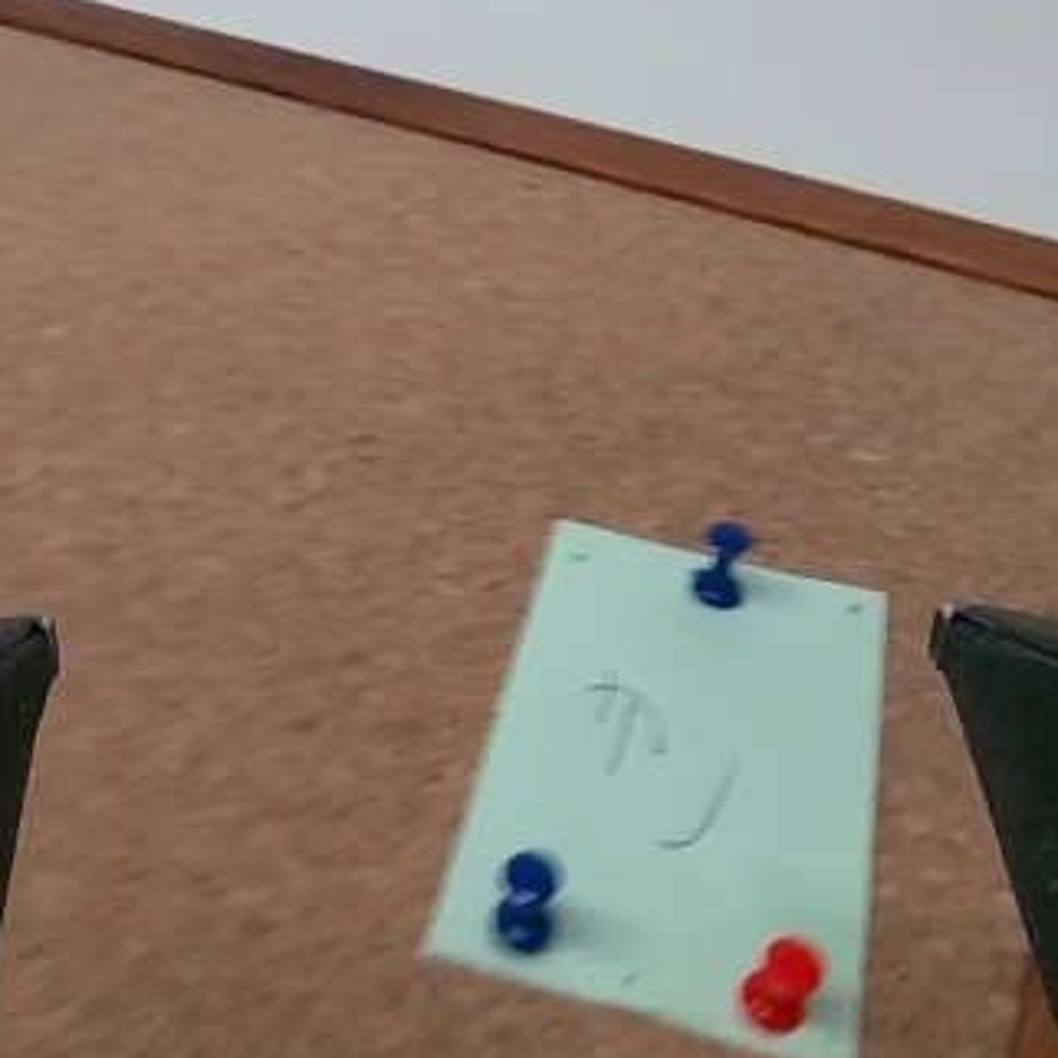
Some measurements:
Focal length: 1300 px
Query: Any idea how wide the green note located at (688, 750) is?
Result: Just about 0.052 metres.
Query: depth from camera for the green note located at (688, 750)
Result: Somewhere near 0.178 metres.
